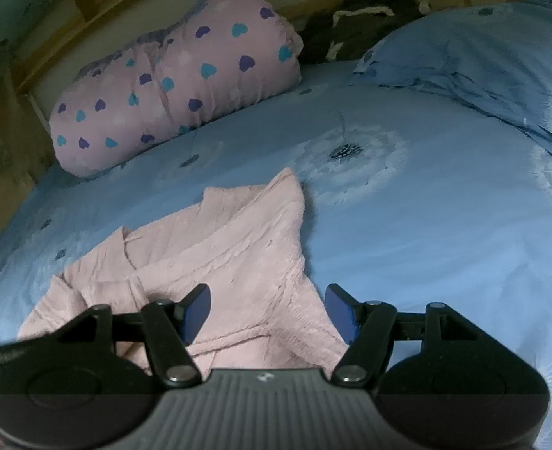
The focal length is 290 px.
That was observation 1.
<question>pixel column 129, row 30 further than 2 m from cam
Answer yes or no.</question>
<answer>no</answer>
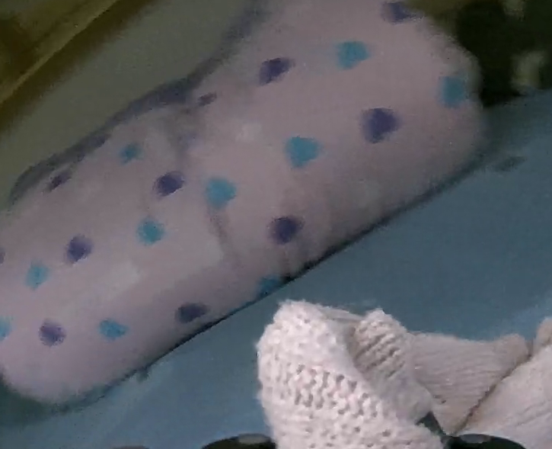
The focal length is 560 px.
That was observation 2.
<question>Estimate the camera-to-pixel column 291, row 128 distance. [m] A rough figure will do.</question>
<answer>0.70 m</answer>
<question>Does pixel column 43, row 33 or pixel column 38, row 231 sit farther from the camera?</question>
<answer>pixel column 43, row 33</answer>
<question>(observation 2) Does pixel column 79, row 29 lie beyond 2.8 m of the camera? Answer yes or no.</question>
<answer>no</answer>
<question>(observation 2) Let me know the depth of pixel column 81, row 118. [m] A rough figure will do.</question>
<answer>1.32 m</answer>
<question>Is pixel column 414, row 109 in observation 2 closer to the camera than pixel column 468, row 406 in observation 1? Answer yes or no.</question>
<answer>no</answer>
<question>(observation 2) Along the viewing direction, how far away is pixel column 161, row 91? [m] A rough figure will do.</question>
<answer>0.97 m</answer>
